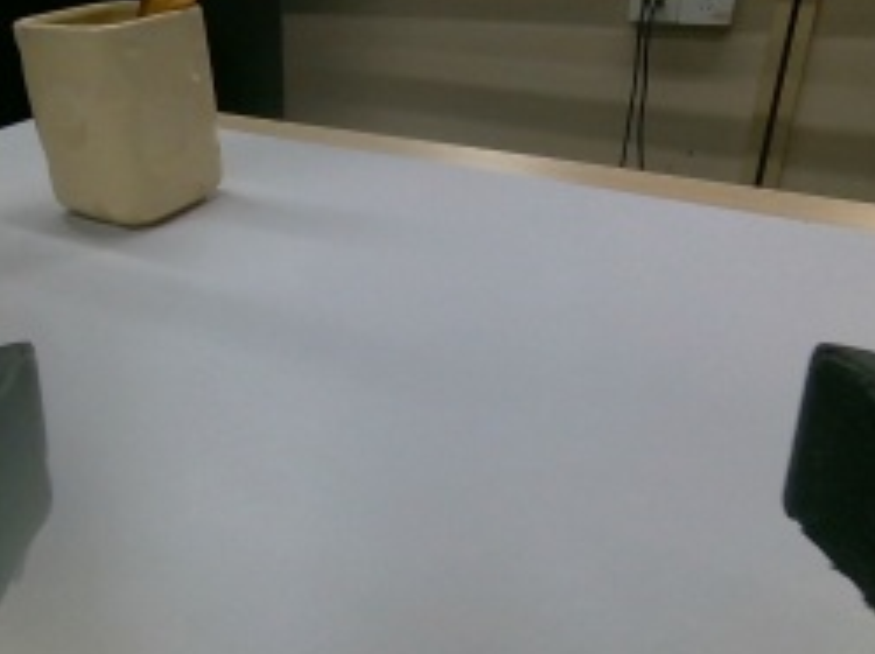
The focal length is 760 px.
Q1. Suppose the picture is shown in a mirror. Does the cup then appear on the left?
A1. no

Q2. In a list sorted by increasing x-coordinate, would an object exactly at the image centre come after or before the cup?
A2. after

